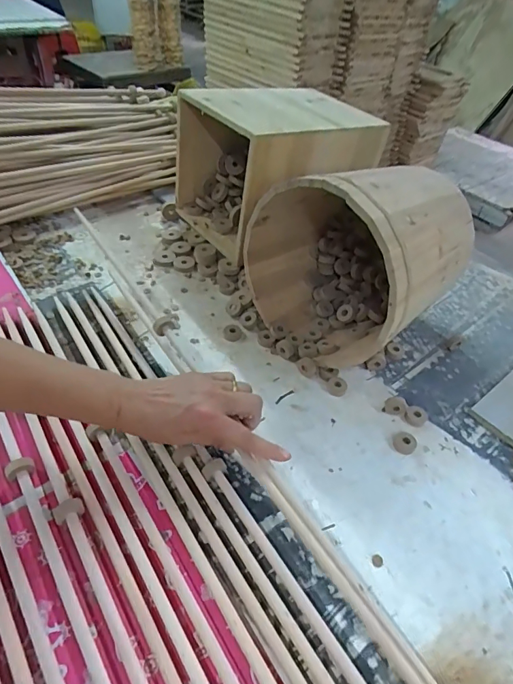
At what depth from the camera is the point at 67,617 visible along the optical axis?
333mm

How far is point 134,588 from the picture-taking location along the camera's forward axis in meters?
0.35

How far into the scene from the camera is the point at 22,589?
34.1cm

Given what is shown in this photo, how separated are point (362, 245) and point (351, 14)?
0.79m

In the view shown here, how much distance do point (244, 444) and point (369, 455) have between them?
15.7 centimetres

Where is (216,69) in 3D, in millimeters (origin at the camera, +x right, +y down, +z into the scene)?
(-112, -754, 1136)

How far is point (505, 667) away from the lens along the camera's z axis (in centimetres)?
33.5

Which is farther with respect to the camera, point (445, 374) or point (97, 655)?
point (445, 374)

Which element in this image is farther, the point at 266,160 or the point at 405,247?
the point at 266,160

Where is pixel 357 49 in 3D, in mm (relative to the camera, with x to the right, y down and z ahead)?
(267, -773, 1087)

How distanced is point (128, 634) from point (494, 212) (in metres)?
2.22

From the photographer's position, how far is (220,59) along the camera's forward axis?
112.2 cm

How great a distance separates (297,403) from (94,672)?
314mm

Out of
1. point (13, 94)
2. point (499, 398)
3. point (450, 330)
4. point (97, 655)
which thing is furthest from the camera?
point (13, 94)

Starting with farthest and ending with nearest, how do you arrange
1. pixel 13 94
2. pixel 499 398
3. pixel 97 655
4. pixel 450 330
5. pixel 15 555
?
pixel 13 94 > pixel 450 330 > pixel 499 398 > pixel 15 555 > pixel 97 655

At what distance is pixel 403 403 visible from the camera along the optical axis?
504 millimetres

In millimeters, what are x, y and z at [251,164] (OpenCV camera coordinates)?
(-7, -232, 538)

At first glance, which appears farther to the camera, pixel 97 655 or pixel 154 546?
pixel 154 546

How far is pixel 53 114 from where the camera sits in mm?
760

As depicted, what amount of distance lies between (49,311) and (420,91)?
1.46 meters

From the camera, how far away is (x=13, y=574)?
1.142 feet

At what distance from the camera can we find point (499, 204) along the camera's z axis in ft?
6.52

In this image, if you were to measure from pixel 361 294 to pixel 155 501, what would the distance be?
1.289ft
